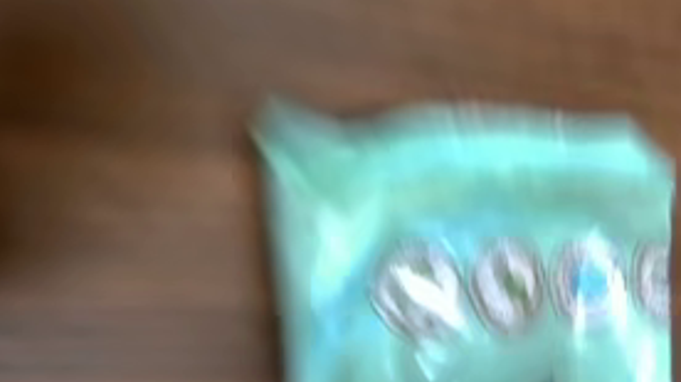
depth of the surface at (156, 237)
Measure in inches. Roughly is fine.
5
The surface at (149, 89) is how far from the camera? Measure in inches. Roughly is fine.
5
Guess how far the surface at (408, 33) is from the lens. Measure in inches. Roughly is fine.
6
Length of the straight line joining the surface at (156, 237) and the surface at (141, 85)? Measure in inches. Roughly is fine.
1
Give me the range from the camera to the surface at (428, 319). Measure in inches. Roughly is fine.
6
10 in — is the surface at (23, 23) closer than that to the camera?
Yes.
